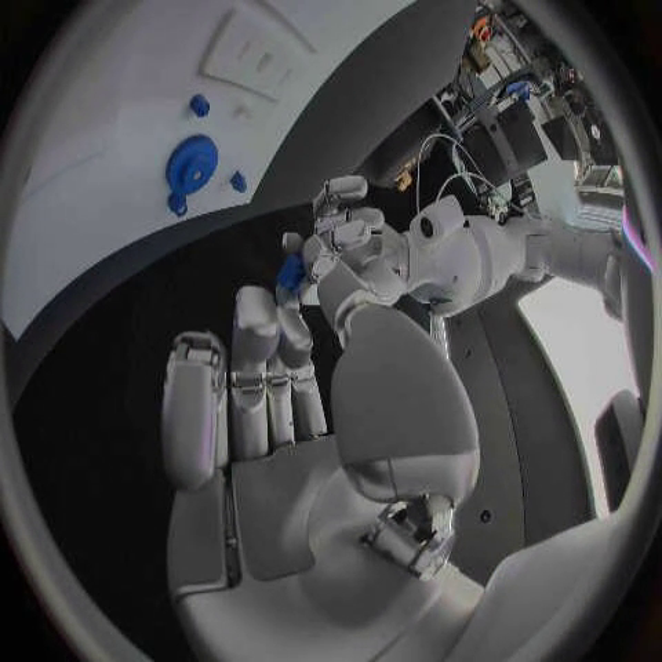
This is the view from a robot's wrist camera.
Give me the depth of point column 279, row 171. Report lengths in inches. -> 12.4 in
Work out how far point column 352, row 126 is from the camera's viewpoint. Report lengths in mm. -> 335 mm
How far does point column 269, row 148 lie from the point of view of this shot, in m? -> 0.234 m
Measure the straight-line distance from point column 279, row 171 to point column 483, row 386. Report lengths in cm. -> 220.1 cm
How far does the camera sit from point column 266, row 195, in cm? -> 35.1 cm
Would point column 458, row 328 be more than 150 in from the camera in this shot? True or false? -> False
